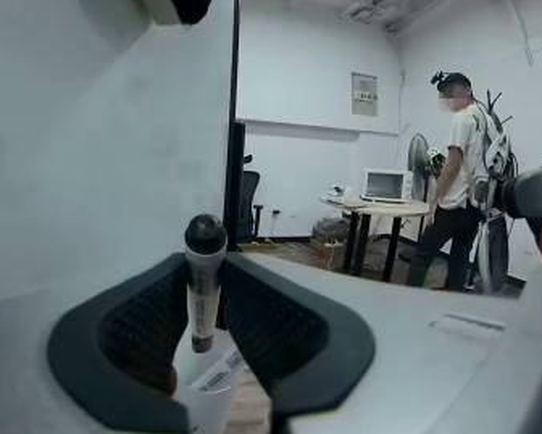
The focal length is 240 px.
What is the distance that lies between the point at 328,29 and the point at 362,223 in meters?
2.482

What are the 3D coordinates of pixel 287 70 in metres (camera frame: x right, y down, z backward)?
(0.282, -1.722, -2.602)

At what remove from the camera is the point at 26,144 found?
0.181 feet

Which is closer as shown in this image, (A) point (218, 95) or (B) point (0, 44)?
(B) point (0, 44)

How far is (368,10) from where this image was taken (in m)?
2.498

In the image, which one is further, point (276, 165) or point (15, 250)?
point (276, 165)

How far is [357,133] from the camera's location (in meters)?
3.164

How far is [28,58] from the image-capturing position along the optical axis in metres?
0.043

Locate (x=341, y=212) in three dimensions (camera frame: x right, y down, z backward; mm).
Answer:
(908, -43, -3298)

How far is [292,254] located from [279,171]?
0.960m

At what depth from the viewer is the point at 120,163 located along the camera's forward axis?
0.111 m

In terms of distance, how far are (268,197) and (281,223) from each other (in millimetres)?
379

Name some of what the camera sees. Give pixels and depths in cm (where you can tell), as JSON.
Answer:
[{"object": "standing person", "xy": [465, 179]}, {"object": "black cap", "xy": [202, 241], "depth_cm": 10.3}, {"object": "white cup", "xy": [210, 407]}, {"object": "desk", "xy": [386, 210], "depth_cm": 196.4}]

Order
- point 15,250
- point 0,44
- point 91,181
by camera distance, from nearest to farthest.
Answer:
point 0,44, point 15,250, point 91,181

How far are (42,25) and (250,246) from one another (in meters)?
2.962

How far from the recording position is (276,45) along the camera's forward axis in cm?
246.8

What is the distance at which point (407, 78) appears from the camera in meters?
3.118

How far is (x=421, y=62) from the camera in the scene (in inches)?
112.31
